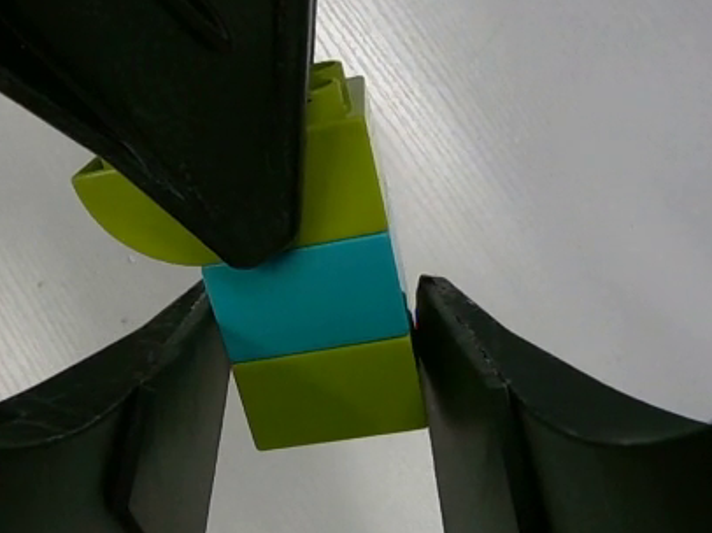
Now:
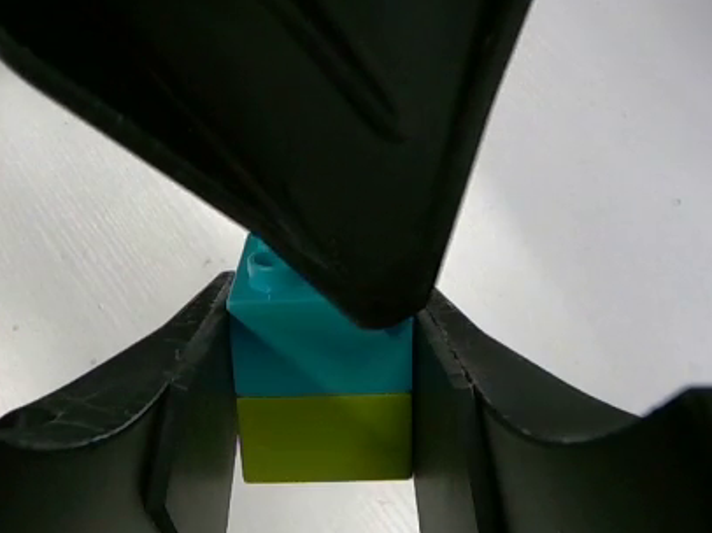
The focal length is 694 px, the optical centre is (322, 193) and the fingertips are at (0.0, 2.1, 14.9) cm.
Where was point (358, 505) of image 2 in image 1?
[412, 470]
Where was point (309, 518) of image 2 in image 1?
[360, 484]
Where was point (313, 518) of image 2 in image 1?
[364, 484]
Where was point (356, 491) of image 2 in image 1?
[412, 452]
